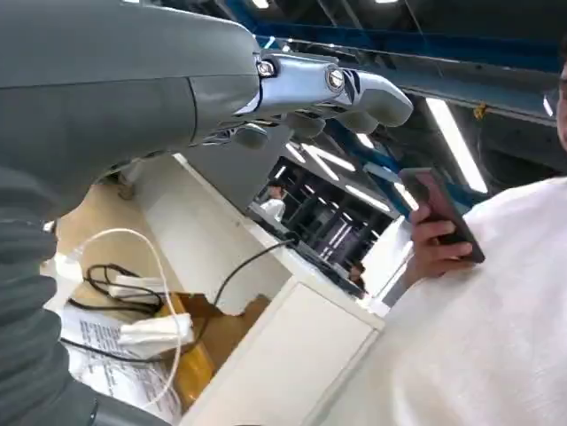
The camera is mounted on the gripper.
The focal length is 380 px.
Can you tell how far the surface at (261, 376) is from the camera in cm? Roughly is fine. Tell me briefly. Approximately 46 cm.
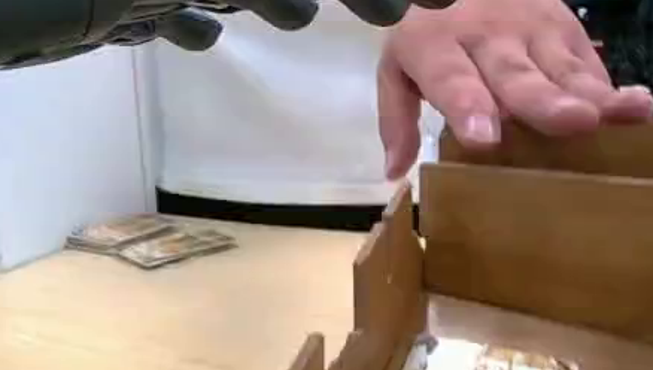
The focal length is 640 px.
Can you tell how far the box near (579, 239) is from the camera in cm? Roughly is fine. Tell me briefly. Approximately 21 cm.
